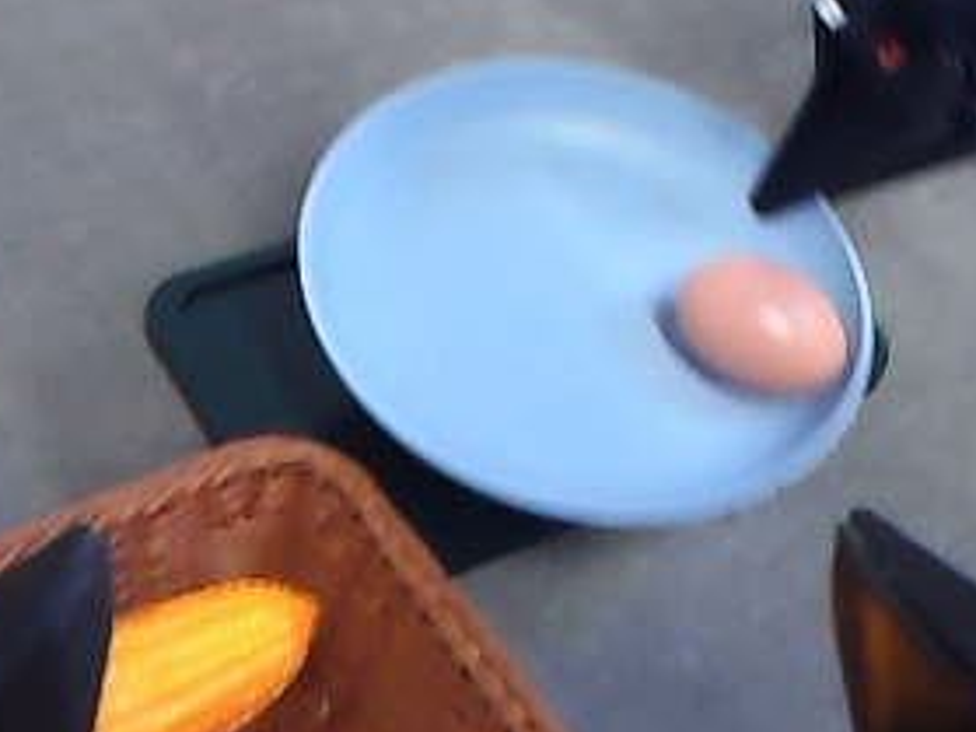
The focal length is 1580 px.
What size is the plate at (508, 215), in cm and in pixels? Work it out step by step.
Actual span ≈ 22.1 cm
Edges: (302, 222), (869, 363)
Span in the image = √((869 - 302)² + (363 - 222)²) = 584 px
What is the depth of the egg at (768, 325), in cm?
59.2
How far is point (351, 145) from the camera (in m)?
0.638
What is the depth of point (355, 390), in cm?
55.4
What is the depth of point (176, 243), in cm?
65.2
